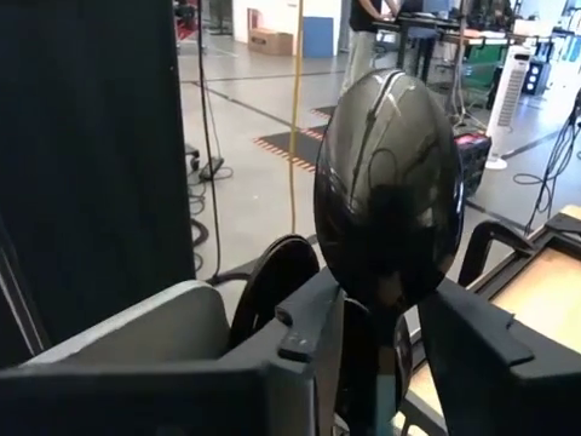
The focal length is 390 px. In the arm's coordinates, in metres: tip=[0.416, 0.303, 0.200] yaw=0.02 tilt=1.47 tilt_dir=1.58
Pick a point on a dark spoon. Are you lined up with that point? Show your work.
Dark spoon: pixel (386, 200)
Going straight down, the gripper lands at: (386, 290)
Gap right in the image ≈ -0.005 m
Gap up in the image ≈ -0.017 m, after correcting for the viewing angle (in raw pixels, the point is above the landing spot)
Image right, in the arm's axes = (cos(yaw), sin(yaw)) = (cos(0.02), sin(0.02)) = (1.000, 0.020)
Image up, in the arm's axes = (-sin(yaw), cos(yaw)) = (-0.020, 1.000)
Move = gap right × image right + gap up × image up = -0.005 × (1.000, 0.020) + (-0.017) × (-0.020, 1.000) = (-0.005, -0.017) m
New position = tip + move = (0.416, 0.303) + (-0.005, -0.017) = (0.411, 0.286) m
Distance to move = √((-0.005)² + (-0.017)²) = 0.018 m
Lined up (within 0.02 m)? 0.018 < 0.02, so yes
